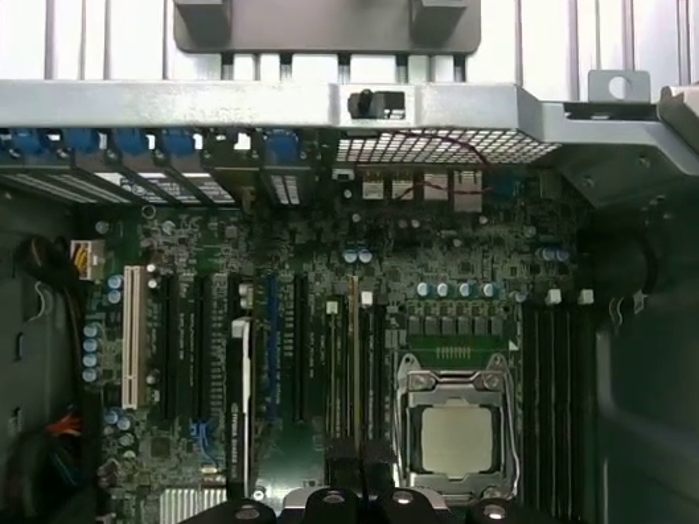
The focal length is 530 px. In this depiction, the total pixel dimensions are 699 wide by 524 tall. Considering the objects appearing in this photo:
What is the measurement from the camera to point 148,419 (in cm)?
31.7

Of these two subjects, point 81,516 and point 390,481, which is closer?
point 390,481

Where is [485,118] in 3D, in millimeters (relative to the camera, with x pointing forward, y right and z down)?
(185, 47, -50)

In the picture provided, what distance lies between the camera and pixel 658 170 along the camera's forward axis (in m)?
0.226

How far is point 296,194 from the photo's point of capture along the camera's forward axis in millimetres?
285

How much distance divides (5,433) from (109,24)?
10.47 inches

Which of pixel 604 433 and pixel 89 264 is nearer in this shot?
pixel 89 264

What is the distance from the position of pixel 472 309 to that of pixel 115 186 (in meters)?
0.221

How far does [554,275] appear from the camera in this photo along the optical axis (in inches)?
13.30

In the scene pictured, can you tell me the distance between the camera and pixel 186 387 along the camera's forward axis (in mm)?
319

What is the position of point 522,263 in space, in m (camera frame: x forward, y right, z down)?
(0.338, 0.110, 0.001)

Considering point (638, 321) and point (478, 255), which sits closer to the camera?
point (638, 321)

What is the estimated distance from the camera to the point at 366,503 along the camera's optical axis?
12.3cm

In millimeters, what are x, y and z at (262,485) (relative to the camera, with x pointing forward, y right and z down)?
(319, -54, 138)

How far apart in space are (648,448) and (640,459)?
0.011 meters

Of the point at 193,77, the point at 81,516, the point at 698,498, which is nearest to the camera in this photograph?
the point at 698,498

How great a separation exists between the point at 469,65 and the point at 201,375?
272 millimetres

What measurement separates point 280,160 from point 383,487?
140 millimetres

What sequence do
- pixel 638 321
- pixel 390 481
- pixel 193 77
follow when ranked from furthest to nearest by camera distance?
pixel 193 77, pixel 638 321, pixel 390 481

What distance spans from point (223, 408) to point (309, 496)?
0.708ft

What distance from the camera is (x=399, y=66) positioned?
359mm

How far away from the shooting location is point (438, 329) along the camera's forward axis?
1.086 ft

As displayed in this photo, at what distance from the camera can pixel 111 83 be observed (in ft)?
0.577
